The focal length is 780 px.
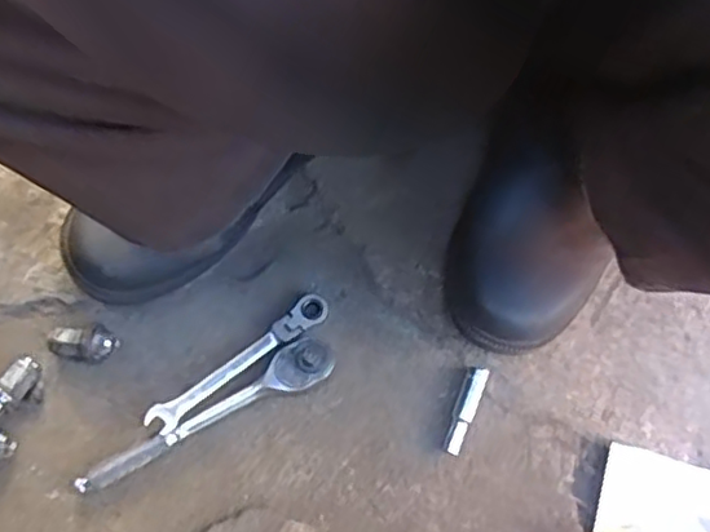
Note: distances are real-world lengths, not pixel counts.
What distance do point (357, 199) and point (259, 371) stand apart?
15.6cm

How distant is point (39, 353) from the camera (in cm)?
58.5

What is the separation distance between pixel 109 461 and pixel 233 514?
0.309 ft

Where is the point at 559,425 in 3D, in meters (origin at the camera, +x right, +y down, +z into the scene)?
(0.151, 0.118, 0.572)

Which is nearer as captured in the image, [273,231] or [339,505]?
[339,505]

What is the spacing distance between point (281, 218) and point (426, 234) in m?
0.114

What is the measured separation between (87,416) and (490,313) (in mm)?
300

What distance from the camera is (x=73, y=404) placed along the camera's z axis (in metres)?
0.574

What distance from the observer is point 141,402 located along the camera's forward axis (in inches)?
22.66

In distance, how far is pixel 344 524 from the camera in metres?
0.549

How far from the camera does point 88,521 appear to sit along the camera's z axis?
54.8 centimetres

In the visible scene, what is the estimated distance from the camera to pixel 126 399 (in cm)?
57.7

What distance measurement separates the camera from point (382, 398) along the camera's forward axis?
580 mm

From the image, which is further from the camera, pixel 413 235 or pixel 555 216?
pixel 413 235

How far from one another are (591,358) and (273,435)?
9.68 inches

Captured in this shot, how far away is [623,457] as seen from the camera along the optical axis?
1.844ft

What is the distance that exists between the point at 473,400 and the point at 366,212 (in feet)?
0.553

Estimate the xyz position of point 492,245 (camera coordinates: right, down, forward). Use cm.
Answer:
(9.9, -1.4, 56.0)

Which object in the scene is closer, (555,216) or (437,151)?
(555,216)

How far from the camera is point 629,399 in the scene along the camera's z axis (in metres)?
0.579

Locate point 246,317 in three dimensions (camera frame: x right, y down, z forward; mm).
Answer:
(-82, 39, 594)
